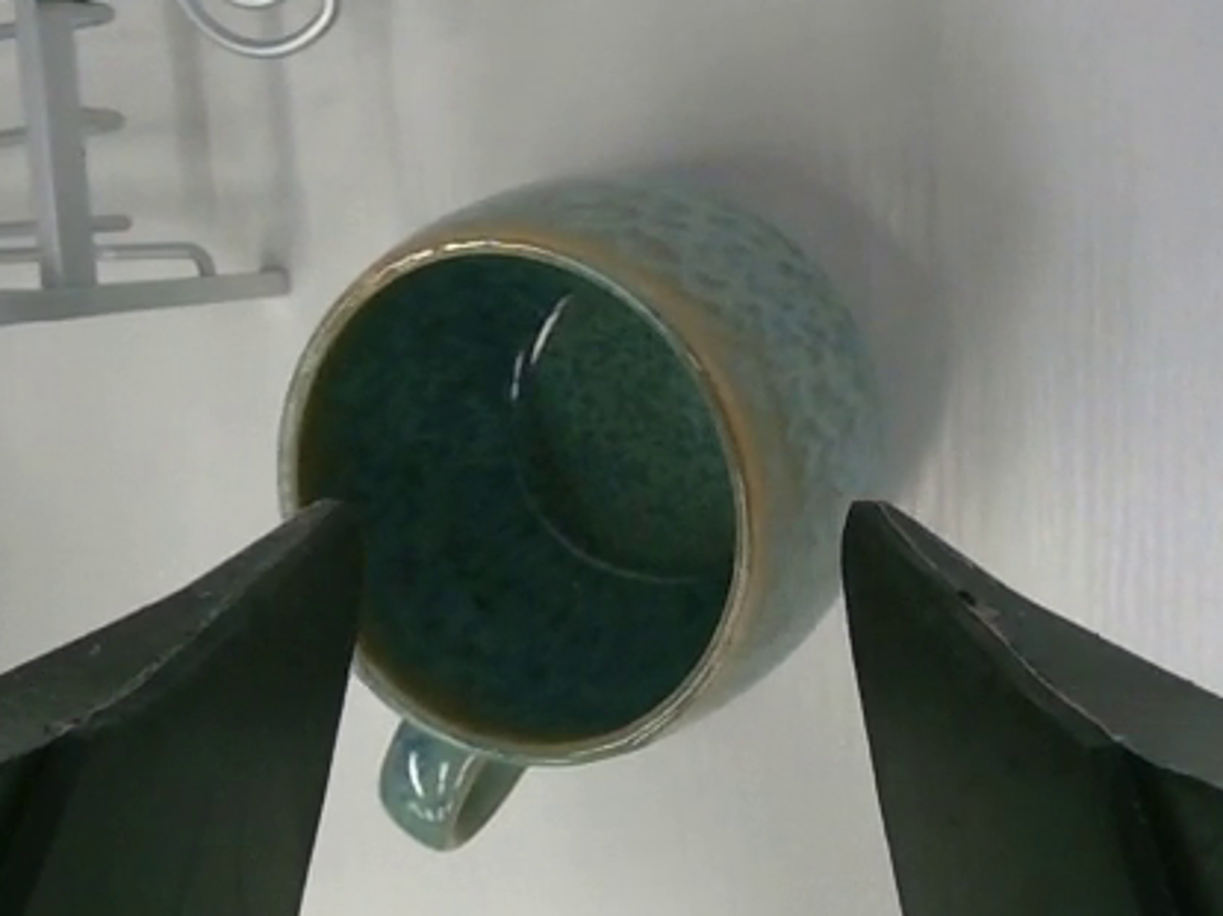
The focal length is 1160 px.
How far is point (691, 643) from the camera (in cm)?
23.8
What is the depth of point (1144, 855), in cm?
6.5
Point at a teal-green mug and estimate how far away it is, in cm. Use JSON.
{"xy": [590, 416], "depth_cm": 27.0}
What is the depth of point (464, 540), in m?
0.248
